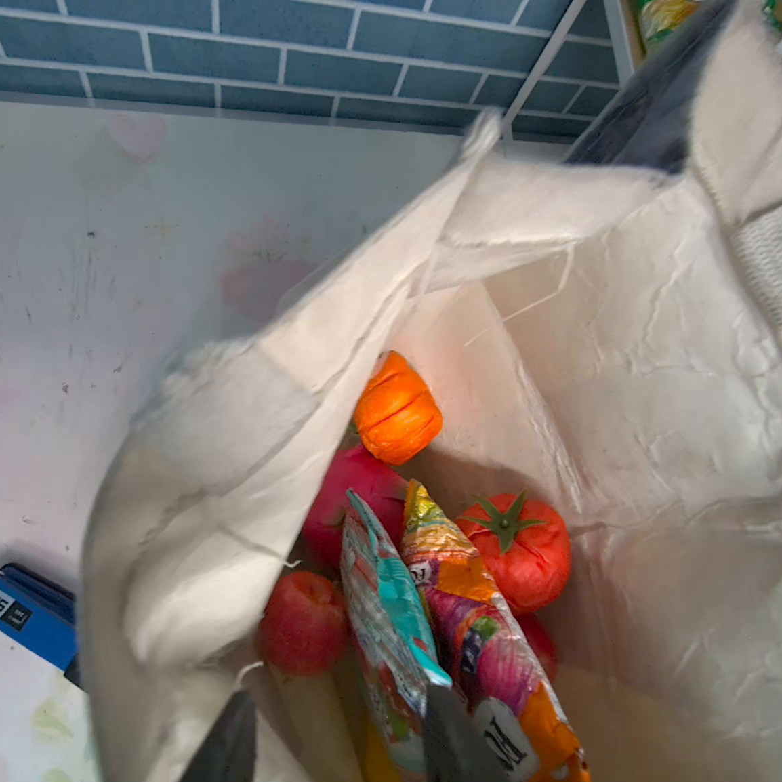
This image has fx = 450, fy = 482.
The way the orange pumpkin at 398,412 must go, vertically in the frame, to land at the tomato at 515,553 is down.
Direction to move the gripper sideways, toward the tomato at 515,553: right.
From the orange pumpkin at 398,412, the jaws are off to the left as seen in the photo.
